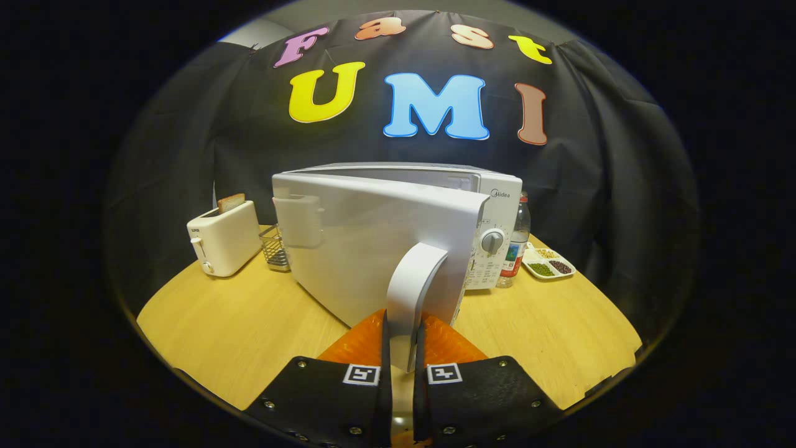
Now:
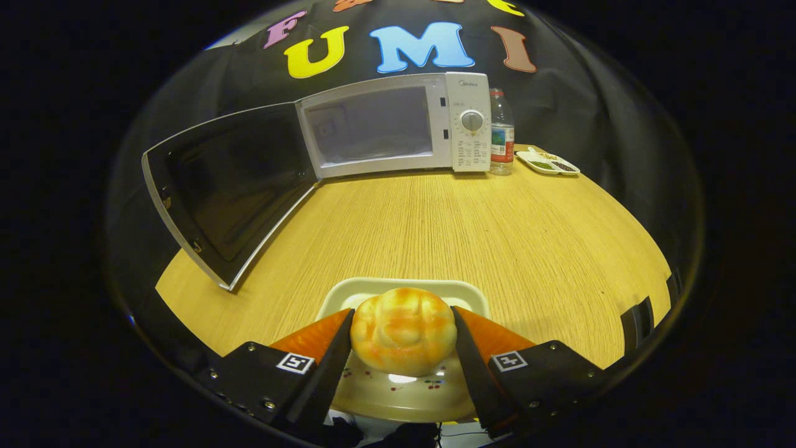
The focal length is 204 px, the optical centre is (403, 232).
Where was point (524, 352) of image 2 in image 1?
on the gripper
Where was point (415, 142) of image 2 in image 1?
hidden
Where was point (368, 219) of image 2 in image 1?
hidden
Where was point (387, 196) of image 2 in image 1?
hidden
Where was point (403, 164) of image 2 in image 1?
hidden
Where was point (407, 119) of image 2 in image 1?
hidden
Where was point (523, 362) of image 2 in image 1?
on the gripper
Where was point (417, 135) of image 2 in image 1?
hidden
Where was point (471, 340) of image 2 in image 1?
on the gripper
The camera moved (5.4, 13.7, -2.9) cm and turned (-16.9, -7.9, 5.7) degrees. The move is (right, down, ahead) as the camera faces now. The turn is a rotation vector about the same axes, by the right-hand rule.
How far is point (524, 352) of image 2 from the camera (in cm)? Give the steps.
In image 1: it moves with the camera, so can't triangulate
Depth by eye ~ 6.5 cm
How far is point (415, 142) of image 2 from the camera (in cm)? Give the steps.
In image 1: hidden, so can't triangulate
Depth by eye ~ 38.6 cm
